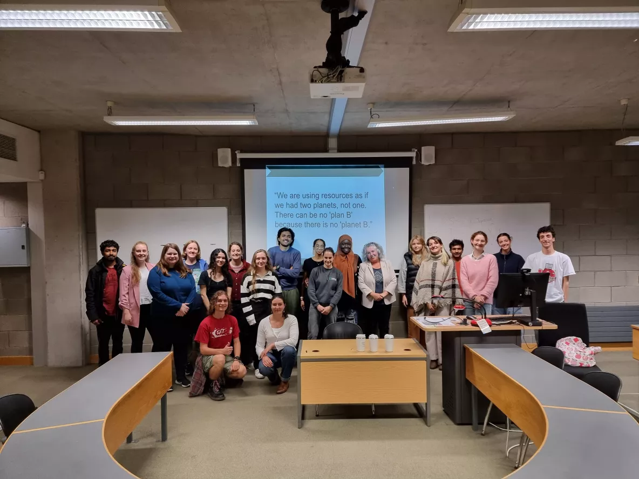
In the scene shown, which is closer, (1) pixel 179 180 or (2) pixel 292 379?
(2) pixel 292 379

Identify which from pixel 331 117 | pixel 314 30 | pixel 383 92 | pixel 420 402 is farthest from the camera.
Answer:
pixel 331 117

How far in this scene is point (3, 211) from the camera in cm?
514

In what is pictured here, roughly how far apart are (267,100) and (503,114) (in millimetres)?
2395

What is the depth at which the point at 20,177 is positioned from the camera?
475 cm

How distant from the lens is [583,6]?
219 cm

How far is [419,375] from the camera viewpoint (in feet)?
10.3

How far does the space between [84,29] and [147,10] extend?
45 cm

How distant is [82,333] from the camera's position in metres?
5.14

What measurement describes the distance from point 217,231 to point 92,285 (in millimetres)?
1593

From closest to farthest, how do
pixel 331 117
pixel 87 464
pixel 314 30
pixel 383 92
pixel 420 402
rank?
1. pixel 87 464
2. pixel 314 30
3. pixel 420 402
4. pixel 383 92
5. pixel 331 117

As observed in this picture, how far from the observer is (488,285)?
4.26 meters

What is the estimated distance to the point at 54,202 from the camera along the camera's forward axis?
5.09 meters

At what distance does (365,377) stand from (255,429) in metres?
0.97

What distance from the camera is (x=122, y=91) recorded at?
376 centimetres

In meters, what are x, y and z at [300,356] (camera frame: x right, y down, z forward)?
(-0.15, 0.90, 3.16)

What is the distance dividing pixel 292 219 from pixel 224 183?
1.02m

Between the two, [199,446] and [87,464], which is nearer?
[87,464]

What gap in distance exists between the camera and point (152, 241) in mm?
5293

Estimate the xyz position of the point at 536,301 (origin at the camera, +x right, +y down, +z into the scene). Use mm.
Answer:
(1691, 487, 3191)

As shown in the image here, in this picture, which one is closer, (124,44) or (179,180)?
(124,44)

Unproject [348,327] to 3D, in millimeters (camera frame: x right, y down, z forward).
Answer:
(273, 834, 3865)

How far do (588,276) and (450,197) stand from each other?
2.14 m
